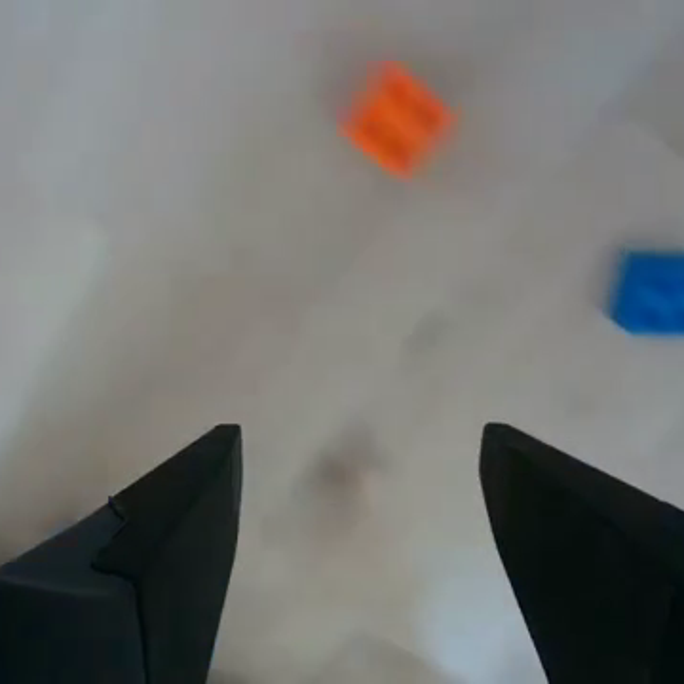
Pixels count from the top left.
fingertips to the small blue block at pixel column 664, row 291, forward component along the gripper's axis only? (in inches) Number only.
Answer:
6.1
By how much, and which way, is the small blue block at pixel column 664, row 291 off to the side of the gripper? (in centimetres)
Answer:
right: 14.4
